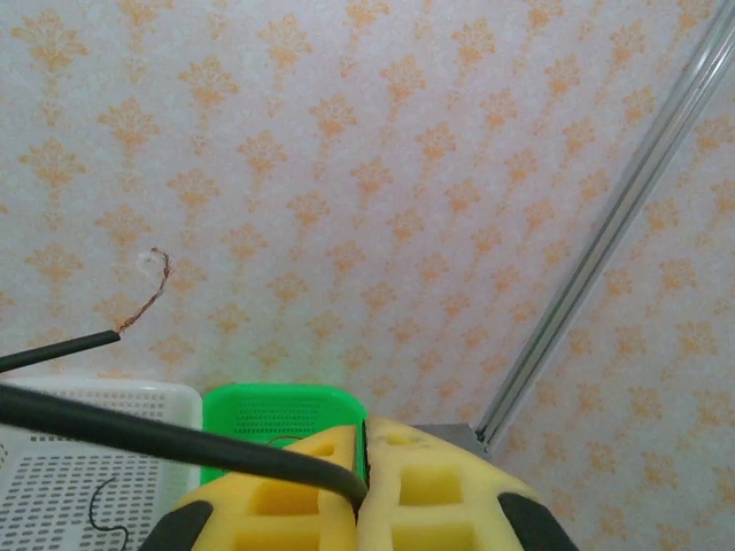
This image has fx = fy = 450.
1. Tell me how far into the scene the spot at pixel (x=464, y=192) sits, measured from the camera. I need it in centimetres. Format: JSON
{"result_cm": 64.3}
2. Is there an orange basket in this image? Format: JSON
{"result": false}
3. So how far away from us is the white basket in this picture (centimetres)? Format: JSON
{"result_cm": 60.4}
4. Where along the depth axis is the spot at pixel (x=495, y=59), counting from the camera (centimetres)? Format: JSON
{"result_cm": 55.4}
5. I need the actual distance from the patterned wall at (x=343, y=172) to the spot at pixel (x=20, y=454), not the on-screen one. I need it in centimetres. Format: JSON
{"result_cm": 57.3}
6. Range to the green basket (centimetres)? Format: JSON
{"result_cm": 73.7}
